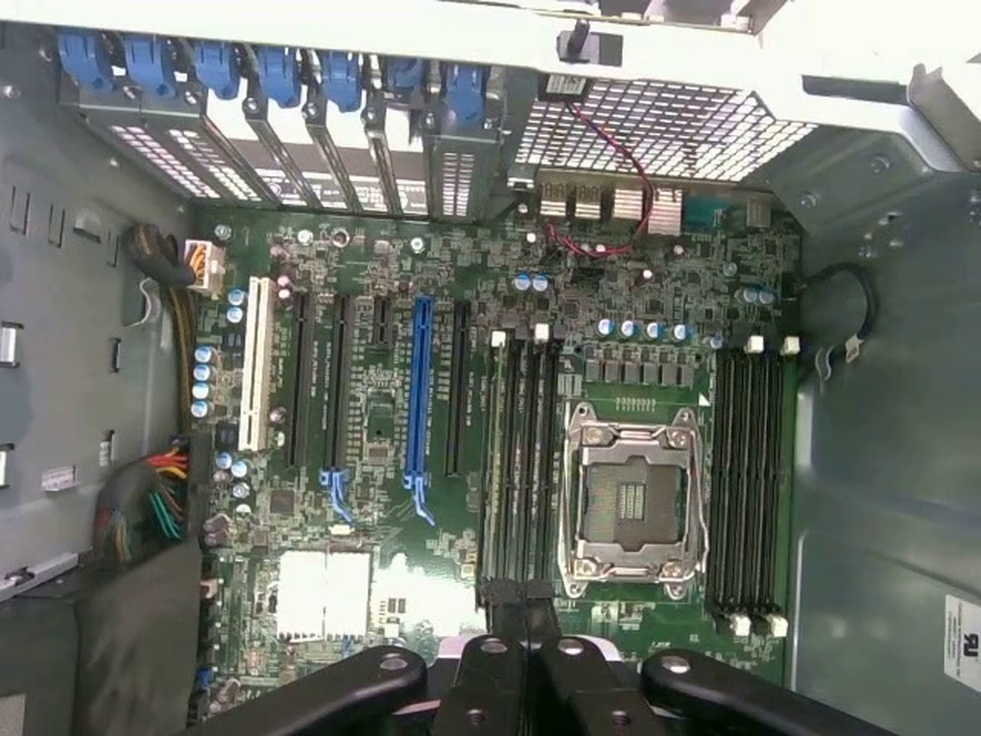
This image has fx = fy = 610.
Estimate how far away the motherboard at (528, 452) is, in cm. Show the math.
True size ≈ 30.0 cm
Edges: (214, 460), (786, 447)
Apparent size = √((786 − 214)² + (460 − 447)²) = 572 px
Depth = focal length × true size ÷ apparent size = 610 × 30.0 ÷ 572 = 32.0 cm
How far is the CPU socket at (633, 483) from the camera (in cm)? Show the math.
True size ≈ 8.3 cm
Edges: (633, 425), (633, 581)
Apparent size = 581 − 425 = 156 px
Depth = focal length × true size ÷ apparent size = 610 × 8.3 ÷ 156 = 32.5 cm
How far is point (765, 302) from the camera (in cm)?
32.8
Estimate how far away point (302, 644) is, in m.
0.308
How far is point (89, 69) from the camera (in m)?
0.192
